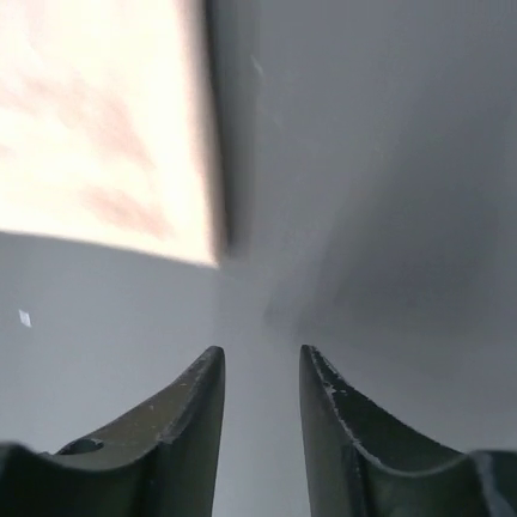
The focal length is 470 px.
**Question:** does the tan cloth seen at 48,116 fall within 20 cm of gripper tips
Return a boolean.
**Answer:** True

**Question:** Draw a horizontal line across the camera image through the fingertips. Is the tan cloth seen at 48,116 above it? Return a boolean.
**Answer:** True

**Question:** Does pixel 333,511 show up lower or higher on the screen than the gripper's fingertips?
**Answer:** Lower

